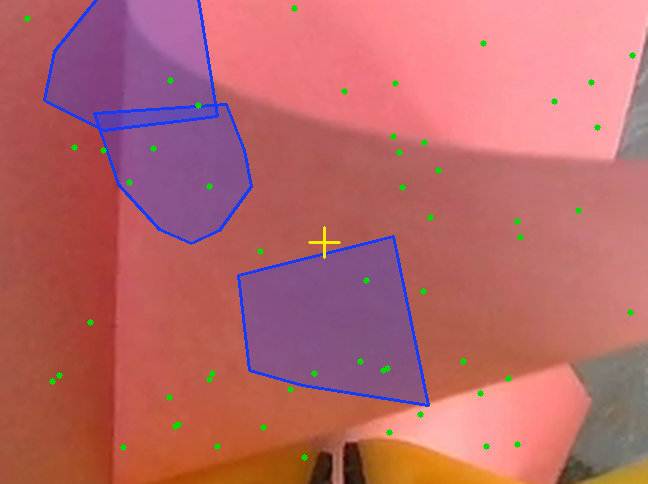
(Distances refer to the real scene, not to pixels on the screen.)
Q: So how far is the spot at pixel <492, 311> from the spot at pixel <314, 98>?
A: 3.8 centimetres.
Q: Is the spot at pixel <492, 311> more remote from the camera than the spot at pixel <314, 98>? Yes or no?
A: Yes.
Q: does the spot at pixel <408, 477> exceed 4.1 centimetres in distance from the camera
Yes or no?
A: Yes.
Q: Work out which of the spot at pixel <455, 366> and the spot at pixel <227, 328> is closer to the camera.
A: The spot at pixel <227, 328>.
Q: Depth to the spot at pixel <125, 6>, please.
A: 6.0 centimetres.
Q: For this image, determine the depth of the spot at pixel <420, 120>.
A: 8.2 centimetres.
